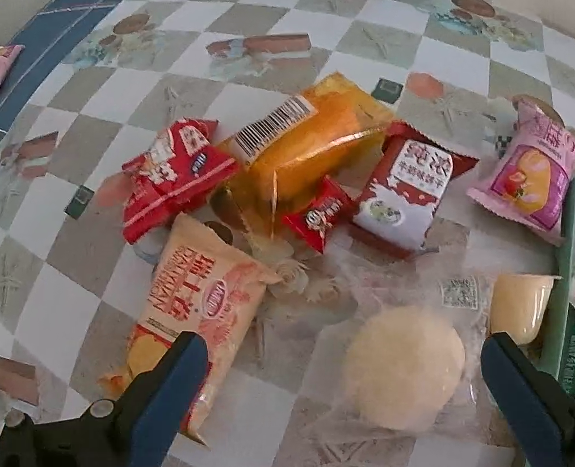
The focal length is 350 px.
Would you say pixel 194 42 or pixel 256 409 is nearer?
pixel 256 409

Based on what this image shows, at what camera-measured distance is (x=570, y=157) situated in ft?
0.549

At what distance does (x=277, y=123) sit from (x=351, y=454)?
180 mm

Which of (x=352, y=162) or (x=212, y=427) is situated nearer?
(x=212, y=427)

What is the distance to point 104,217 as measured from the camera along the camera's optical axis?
0.729 ft

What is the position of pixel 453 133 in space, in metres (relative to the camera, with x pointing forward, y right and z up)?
(0.222, 0.117, 0.073)

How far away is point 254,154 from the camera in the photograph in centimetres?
18.3

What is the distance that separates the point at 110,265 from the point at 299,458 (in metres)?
0.162

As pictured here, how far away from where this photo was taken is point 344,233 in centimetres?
20.0

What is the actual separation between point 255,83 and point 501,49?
0.243 meters

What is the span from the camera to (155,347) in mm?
152

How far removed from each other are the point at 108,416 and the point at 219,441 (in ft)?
0.369

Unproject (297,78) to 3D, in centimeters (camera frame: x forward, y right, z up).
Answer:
(25.6, 0.5, 12.2)

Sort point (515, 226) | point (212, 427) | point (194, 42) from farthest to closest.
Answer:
point (194, 42) → point (515, 226) → point (212, 427)

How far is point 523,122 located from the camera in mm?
196

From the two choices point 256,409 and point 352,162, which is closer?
point 256,409

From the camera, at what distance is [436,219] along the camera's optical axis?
19.8 cm

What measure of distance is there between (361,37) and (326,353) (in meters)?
0.264

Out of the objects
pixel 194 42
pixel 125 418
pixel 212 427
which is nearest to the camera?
pixel 125 418

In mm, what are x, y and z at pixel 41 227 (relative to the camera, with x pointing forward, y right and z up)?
(227, -197, 6)

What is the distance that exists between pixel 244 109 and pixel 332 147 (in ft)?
0.305

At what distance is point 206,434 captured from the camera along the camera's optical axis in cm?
16.2

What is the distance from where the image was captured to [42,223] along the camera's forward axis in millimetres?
228
